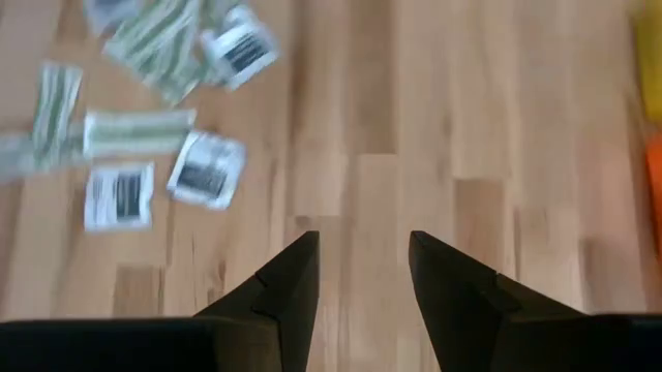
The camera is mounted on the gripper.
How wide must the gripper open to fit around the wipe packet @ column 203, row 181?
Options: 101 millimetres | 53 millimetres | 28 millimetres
53 millimetres
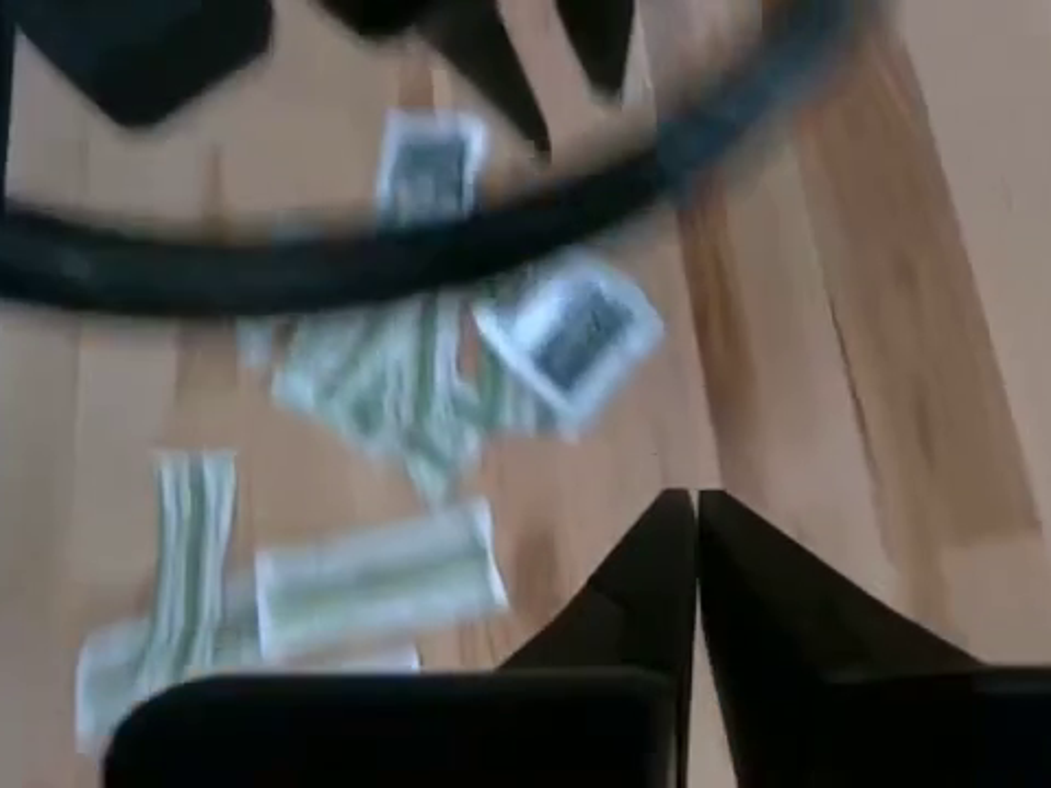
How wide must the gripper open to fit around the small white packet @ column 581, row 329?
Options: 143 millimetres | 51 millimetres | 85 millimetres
51 millimetres
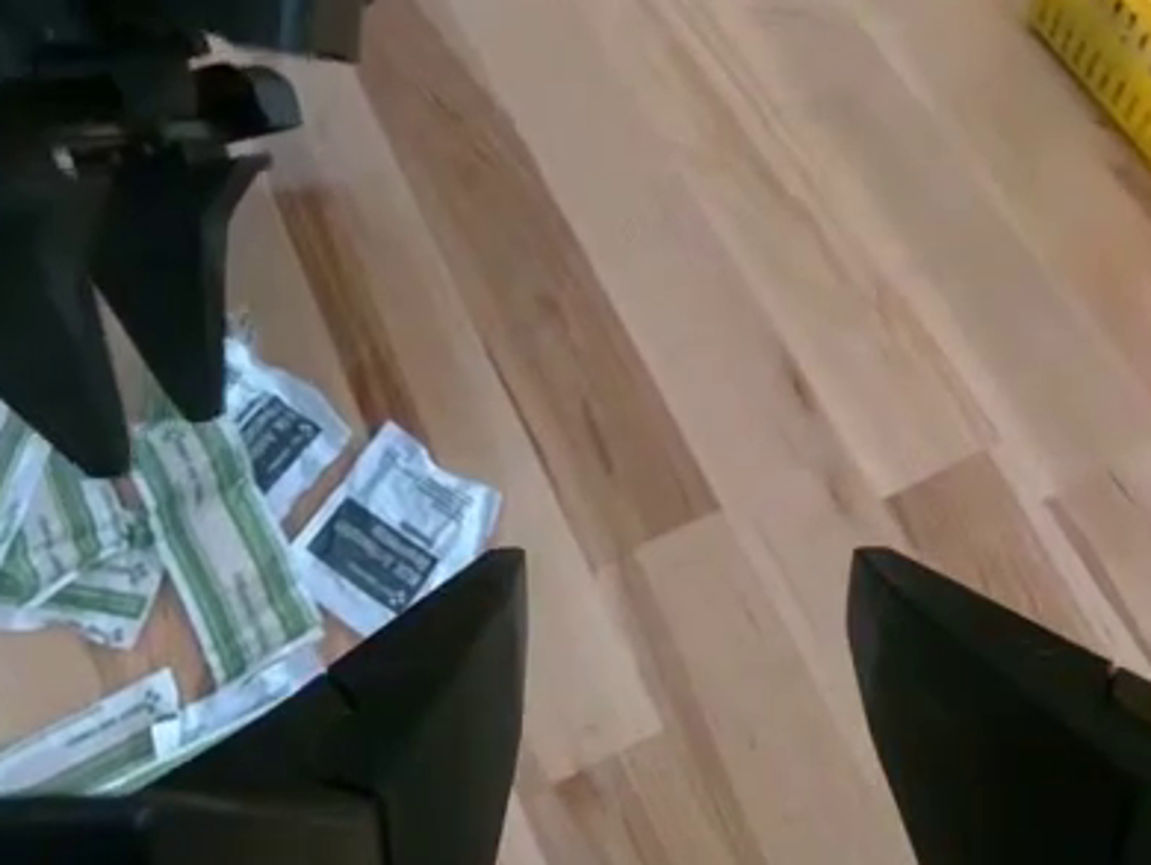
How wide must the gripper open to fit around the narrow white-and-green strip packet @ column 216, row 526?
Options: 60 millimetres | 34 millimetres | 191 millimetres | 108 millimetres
34 millimetres
